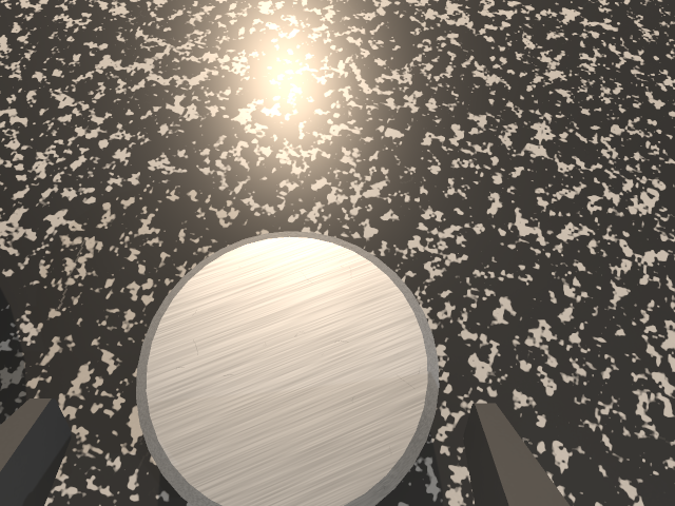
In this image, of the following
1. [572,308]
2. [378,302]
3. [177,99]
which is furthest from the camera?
[177,99]

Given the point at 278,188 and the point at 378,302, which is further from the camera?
the point at 278,188

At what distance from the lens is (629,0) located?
0.253 m

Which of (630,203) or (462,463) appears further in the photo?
(630,203)

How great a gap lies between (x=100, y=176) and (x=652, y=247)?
0.722 feet

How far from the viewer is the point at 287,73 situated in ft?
0.744

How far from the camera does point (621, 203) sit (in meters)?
0.204

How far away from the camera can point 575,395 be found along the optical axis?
171 millimetres

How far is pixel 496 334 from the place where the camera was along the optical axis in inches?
7.06

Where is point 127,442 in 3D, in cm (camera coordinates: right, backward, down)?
(-6.8, -16.1, 6.1)

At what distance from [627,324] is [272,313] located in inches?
5.13

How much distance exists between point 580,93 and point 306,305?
0.169 metres

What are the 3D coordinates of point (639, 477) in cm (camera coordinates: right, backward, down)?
(9.7, -16.1, 7.2)

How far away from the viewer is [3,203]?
0.640 feet

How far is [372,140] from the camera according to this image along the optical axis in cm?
21.3

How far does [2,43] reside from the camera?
0.751 ft

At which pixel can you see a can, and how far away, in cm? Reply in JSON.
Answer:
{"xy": [287, 376], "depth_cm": 13.6}

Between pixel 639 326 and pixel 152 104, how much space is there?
0.214 meters
